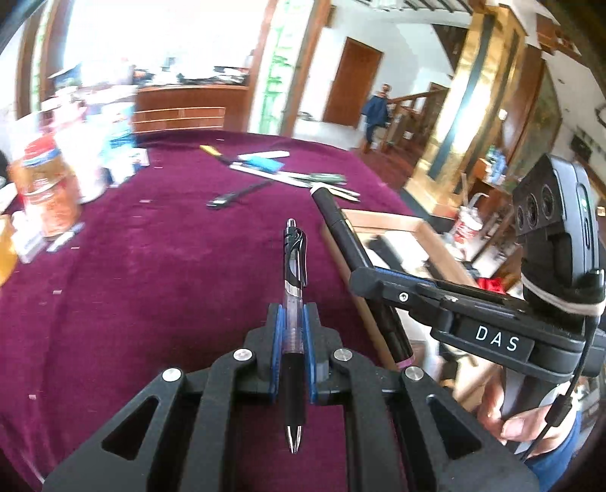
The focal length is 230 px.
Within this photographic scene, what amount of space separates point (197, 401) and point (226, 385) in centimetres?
1.6

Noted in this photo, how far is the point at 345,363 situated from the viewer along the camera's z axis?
0.072 meters

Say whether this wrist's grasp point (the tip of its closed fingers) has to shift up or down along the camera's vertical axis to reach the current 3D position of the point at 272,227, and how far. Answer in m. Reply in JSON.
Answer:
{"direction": "up", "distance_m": 0.063}

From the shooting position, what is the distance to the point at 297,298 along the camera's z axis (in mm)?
127

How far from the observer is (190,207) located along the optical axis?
0.315 m

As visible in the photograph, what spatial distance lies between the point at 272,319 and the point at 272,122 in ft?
4.508

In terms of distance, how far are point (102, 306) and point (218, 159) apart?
363 millimetres

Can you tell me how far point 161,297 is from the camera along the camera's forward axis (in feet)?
0.673

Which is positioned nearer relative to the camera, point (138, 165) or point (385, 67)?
point (138, 165)

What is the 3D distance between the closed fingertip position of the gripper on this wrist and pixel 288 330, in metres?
0.022

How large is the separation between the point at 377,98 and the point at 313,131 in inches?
55.65

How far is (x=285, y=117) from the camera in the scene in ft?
3.908

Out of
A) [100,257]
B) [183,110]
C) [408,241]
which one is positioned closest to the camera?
[100,257]

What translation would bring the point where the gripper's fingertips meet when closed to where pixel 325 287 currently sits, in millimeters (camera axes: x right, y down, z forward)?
(41, 10, 137)

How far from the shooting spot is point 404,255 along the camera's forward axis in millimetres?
303

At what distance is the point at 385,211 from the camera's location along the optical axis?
17.36 inches

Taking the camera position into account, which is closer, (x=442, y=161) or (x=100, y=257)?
(x=100, y=257)

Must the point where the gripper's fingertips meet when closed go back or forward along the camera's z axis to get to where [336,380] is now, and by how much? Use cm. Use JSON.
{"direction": "back", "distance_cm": 6.2}

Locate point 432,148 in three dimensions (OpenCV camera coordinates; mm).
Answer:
(1340, -945, 1760)

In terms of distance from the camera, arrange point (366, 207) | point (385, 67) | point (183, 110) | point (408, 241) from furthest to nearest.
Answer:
point (385, 67) → point (183, 110) → point (366, 207) → point (408, 241)

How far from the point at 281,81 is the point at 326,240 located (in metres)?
1.175

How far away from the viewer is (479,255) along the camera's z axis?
2.713 feet

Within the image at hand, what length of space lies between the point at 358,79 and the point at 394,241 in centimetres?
506.0

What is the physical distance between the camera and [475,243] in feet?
7.130

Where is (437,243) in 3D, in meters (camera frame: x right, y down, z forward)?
(0.254, -0.008, 0.347)

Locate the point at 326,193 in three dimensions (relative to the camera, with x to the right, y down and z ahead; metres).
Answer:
(0.027, -0.042, 0.175)

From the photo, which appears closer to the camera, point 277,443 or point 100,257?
point 277,443
